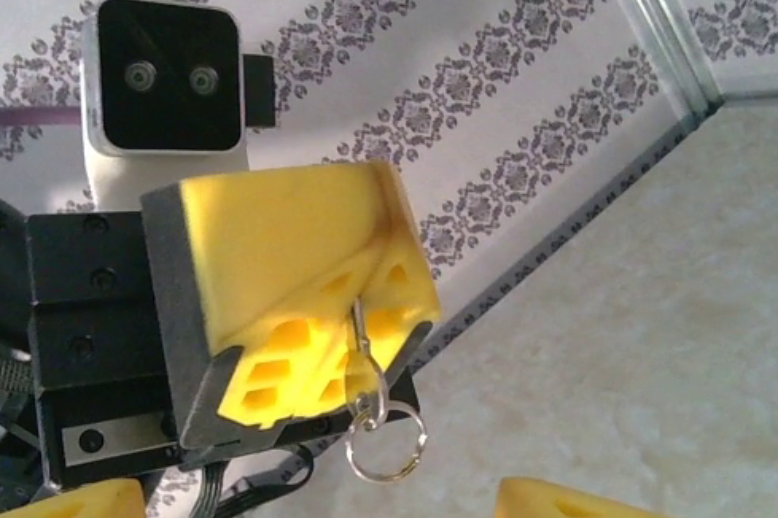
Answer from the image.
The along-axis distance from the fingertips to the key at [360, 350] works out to 1.4in.
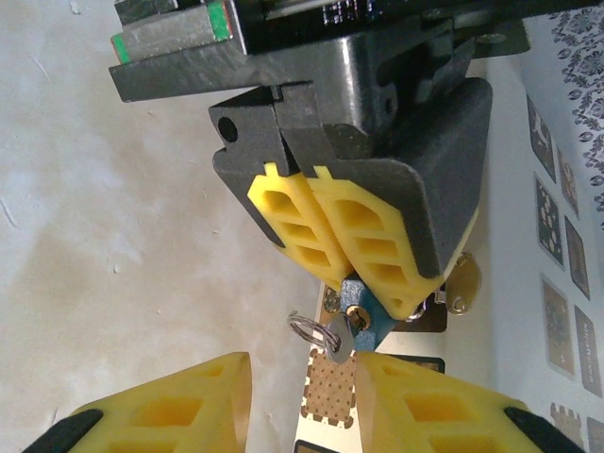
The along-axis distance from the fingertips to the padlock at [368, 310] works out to 0.8in.
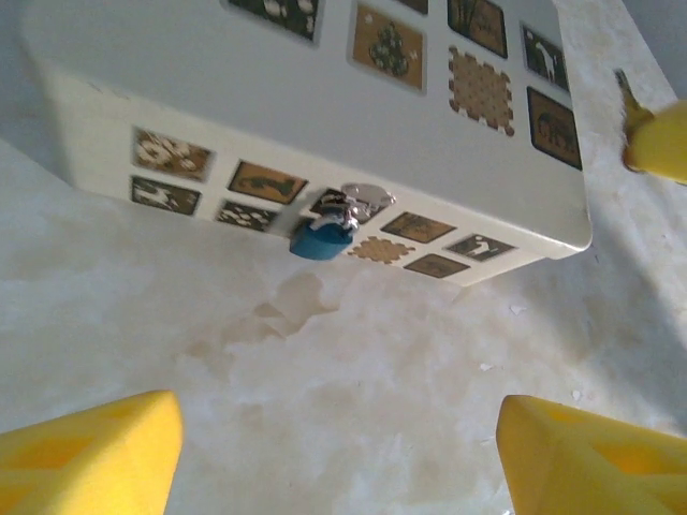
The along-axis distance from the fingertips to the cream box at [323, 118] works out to 3.6in.
